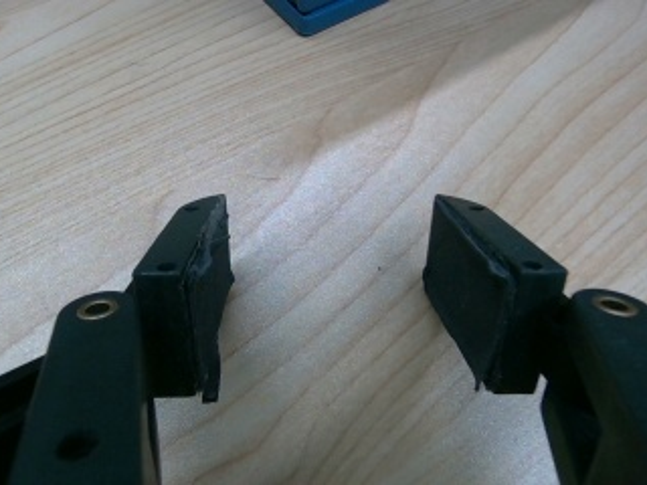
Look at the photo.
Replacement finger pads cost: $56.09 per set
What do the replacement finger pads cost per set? $56.09 per set
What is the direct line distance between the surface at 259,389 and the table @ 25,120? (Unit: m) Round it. 0.11m
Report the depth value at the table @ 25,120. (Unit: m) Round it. 0.12m
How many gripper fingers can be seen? Two gripper fingers
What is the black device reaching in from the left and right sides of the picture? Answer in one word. Gripper
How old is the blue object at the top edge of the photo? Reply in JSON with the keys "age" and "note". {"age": null, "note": "The photo can't show how old the blue object is."}
